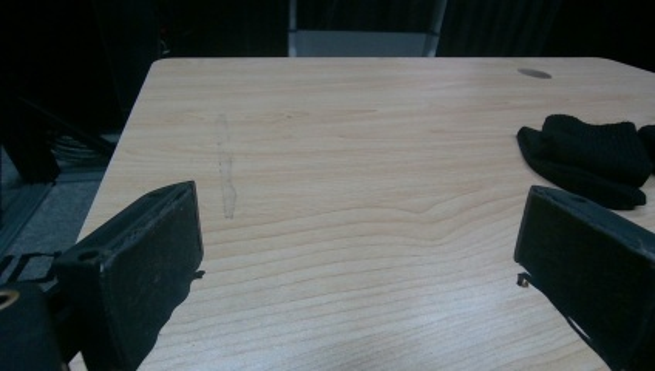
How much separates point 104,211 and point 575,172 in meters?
0.33

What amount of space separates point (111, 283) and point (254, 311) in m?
0.10

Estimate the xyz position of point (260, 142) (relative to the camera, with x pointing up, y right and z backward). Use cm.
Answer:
(3.5, -5.4, -27.8)

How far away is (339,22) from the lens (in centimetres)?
155.4

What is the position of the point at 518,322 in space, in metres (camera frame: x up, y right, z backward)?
(-0.065, 0.091, -0.157)

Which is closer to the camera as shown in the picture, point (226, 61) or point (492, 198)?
point (492, 198)

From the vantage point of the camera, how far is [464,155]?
0.29 meters

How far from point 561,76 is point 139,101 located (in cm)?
58.5

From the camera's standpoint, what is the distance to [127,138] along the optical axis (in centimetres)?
27.0

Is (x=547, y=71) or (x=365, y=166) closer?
(x=365, y=166)

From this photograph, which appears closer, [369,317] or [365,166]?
[369,317]

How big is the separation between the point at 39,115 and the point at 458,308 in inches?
52.11

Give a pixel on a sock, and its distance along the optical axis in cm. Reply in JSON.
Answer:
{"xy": [587, 155], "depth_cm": 25.6}

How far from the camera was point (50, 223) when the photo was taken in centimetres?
97.7

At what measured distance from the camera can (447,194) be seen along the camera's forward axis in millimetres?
238

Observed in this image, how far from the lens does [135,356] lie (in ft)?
0.20

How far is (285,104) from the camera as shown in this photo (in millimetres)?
348

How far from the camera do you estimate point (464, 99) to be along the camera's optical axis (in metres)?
0.40
